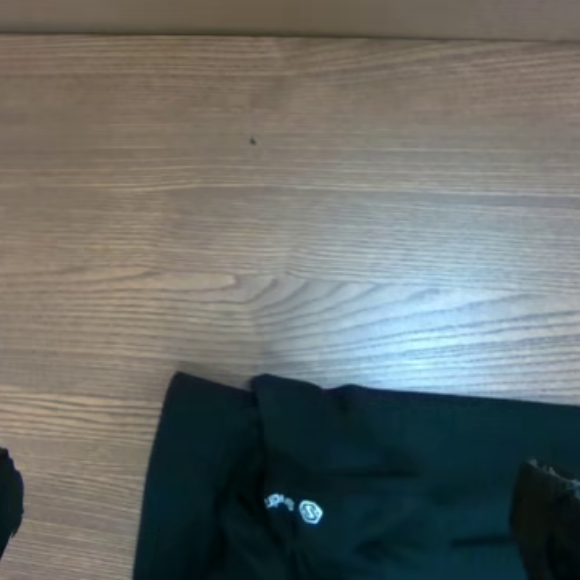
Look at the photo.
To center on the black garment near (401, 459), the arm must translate right.
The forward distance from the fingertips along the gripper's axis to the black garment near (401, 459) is 26 centimetres.
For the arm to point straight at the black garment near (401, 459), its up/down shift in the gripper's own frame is 25 centimetres down.
